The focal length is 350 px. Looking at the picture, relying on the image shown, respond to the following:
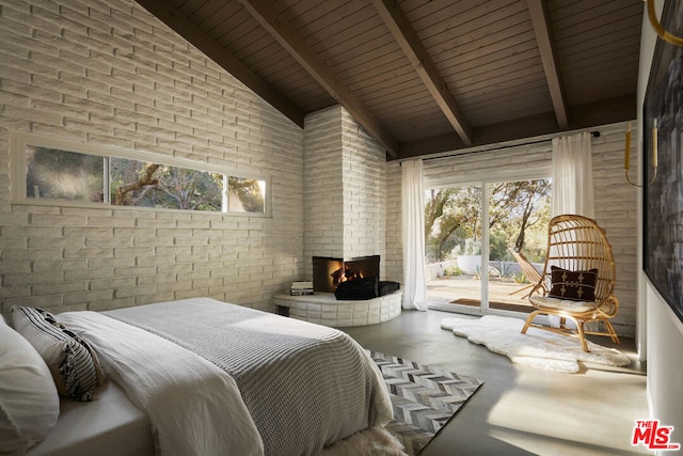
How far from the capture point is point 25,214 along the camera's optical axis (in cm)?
270

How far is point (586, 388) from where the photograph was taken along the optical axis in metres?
2.44

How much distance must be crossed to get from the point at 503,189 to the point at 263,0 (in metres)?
3.54

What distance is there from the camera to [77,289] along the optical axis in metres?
2.93

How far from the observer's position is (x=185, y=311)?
2.36 metres

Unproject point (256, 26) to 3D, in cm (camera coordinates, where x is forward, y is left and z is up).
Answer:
(360, 88, 208)

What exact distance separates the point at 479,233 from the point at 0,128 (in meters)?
4.98

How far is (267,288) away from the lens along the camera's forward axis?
4.39 m

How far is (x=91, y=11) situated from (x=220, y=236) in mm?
2331

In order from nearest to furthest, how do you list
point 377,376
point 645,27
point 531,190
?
point 377,376 → point 645,27 → point 531,190

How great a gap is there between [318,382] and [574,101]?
4.06 m

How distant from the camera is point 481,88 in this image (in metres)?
3.88

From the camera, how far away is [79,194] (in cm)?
296

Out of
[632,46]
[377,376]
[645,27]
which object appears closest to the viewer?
[377,376]

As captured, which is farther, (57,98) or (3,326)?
(57,98)

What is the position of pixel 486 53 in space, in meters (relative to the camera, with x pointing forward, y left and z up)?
(3.42, -1.42, 1.70)

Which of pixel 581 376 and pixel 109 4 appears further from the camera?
pixel 109 4

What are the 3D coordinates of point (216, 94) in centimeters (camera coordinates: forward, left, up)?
(393, 141, 150)

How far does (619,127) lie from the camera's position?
145 inches

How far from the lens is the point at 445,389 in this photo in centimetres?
244

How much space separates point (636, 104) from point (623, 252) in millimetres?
1516

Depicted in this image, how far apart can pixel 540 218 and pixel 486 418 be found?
3.07 meters

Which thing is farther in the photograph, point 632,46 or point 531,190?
point 531,190
